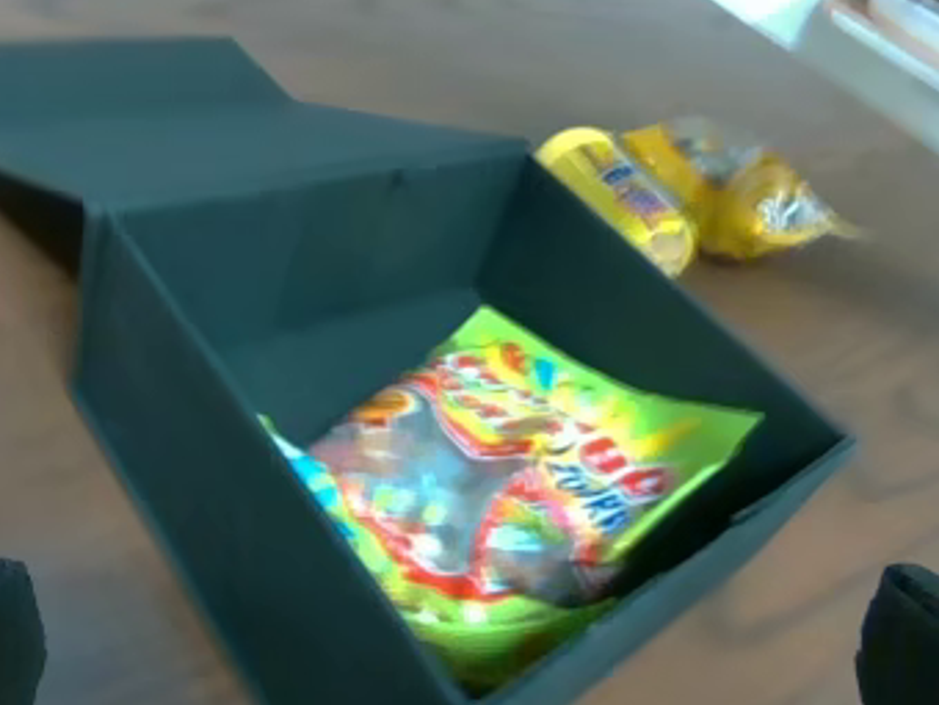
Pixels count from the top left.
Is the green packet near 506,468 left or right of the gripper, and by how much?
The arm's lateral step to align the jaws with the green packet near 506,468 is 0.9 inches to the right.
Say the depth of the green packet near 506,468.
Seen from the camera, the green packet near 506,468 lies at a depth of 12.5 inches.
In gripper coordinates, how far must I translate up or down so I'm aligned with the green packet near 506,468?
The gripper's vertical error to the green packet near 506,468, expressed in its own frame, is 4.9 inches down.
